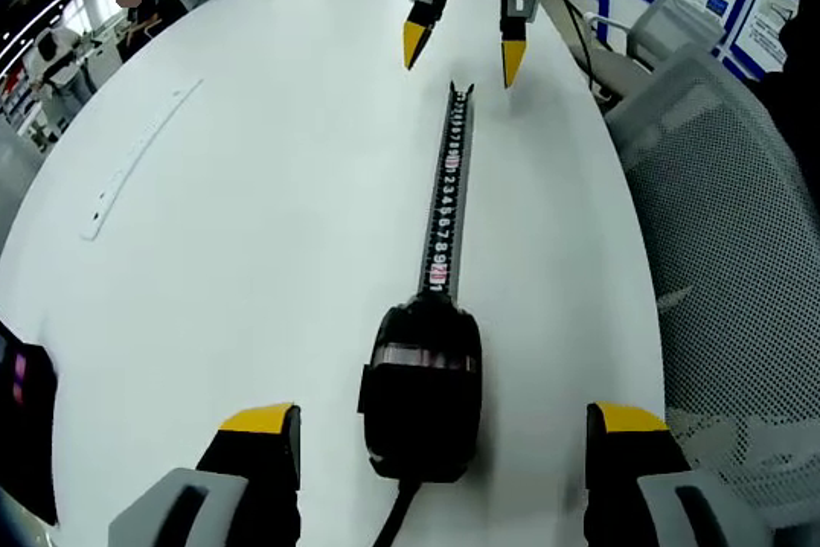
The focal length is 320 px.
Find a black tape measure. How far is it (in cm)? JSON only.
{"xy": [419, 406], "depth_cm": 10.1}
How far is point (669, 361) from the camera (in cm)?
22.7
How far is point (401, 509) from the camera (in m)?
0.140
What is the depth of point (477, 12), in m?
0.483
